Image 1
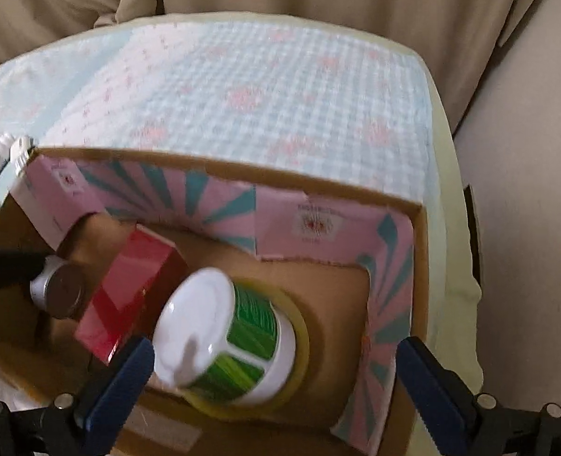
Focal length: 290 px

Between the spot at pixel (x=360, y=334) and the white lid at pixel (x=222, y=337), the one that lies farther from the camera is the spot at pixel (x=360, y=334).
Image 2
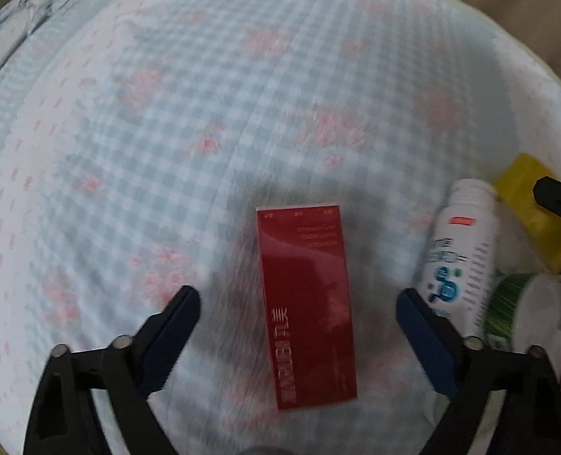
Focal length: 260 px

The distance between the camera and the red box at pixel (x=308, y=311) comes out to 0.116 meters.
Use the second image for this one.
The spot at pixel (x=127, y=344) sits 0.072 meters from the camera.
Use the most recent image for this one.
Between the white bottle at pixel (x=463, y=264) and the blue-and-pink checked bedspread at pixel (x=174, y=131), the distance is 0.216 meters.
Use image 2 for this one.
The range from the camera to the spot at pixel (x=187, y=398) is 0.134 meters.
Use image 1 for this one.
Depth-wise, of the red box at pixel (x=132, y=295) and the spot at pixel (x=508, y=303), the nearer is the red box at pixel (x=132, y=295).
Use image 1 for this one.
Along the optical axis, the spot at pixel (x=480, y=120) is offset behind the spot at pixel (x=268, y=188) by 0.328 meters.
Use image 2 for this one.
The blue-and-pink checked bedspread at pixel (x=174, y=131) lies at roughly 0.167 meters from the camera.
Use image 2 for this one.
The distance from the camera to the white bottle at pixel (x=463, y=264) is 0.129 meters.
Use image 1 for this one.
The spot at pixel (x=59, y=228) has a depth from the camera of 0.220 meters.
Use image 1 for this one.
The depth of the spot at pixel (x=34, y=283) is 0.159 meters.
